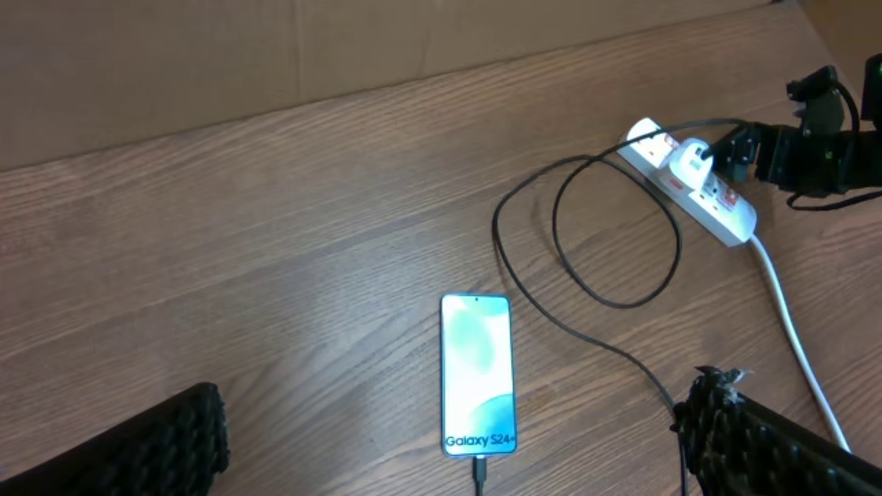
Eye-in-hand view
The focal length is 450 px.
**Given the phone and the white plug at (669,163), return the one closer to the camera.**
The phone.

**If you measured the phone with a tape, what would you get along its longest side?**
Roughly 15.6 cm.

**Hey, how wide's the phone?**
Roughly 7.6 cm.

